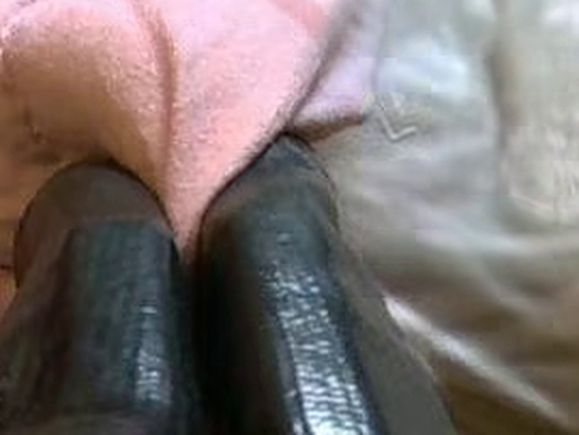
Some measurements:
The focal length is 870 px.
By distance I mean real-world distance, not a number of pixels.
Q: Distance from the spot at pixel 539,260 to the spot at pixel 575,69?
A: around 10.6 cm
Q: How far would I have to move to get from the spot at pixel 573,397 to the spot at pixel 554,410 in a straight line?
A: around 1.0 cm
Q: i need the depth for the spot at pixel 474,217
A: around 39.6 cm
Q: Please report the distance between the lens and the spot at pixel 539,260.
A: around 38.9 cm
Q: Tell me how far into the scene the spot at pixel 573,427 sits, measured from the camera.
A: around 39.1 cm
